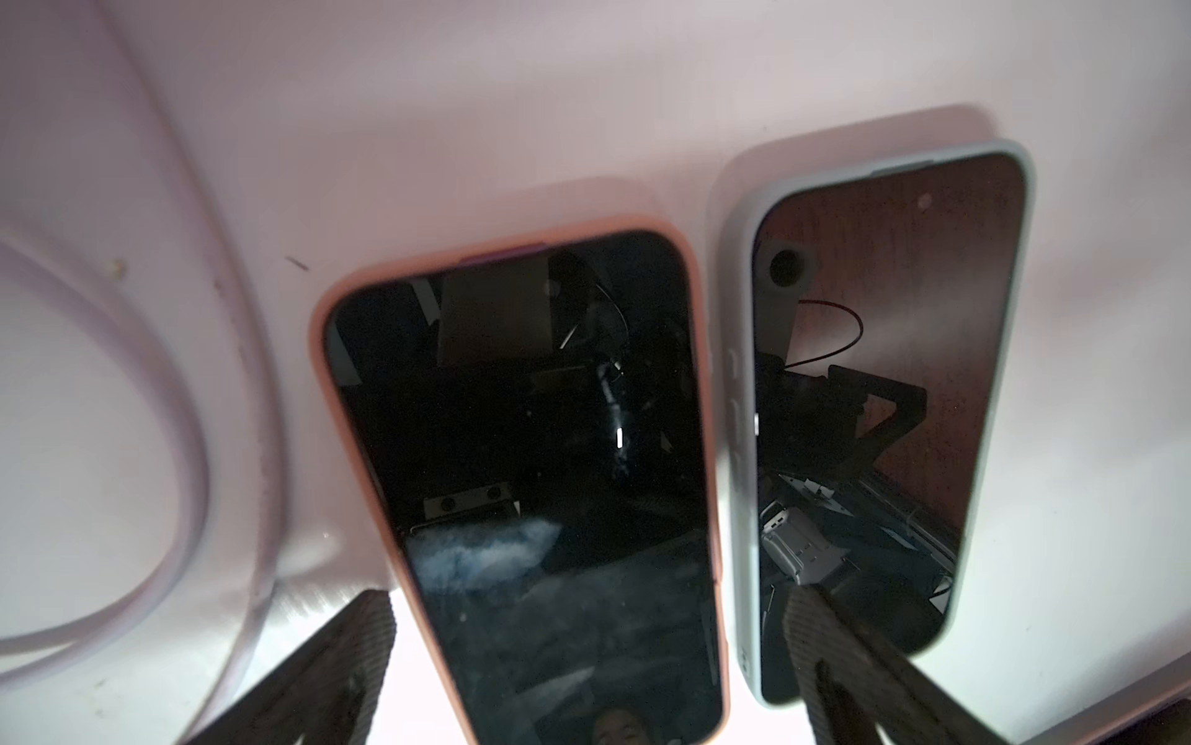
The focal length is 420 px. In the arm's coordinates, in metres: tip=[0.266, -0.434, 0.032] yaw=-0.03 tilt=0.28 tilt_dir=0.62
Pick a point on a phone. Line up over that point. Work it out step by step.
Phone: at (510, 363)
Spot straight below the gripper: (581, 565)
Offset right in the picture ≈ -0.015 m
Offset up in the picture ≈ 0.052 m
Picture right, in the arm's axes = (cos(yaw), sin(yaw)) = (cos(-0.03), sin(-0.03)) = (1.000, -0.030)
Picture up, in the arm's axes = (-sin(yaw), cos(yaw)) = (0.030, 1.000)
Move = offset right × picture right + offset up × picture up = -0.015 × (1.000, -0.030) + 0.052 × (0.030, 1.000) = (-0.013, 0.052) m
New position = tip + move = (0.266, -0.434) + (-0.013, 0.052) = (0.253, -0.382) m
Length of the move = √((-0.013)² + 0.052²) = 0.054 m
Lined up before the move (within 0.02 m)? 0.054 ≥ 0.02, so no
